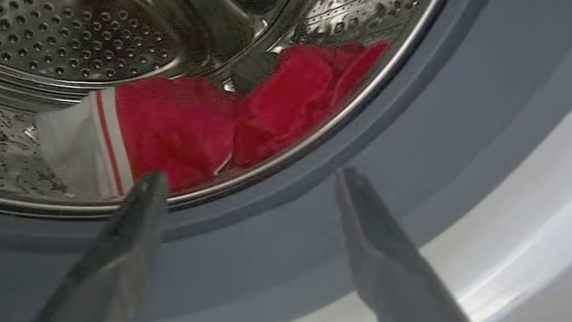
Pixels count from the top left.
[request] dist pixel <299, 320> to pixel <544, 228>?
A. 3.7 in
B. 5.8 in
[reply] B.
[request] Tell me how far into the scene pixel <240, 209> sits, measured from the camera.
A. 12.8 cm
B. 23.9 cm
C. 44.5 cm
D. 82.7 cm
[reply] B.
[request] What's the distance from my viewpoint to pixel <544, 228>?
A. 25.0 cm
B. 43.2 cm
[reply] A.
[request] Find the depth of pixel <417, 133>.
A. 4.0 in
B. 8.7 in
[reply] B.
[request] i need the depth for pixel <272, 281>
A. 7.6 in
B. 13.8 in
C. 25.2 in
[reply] A.
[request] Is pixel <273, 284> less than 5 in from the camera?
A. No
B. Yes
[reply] A.
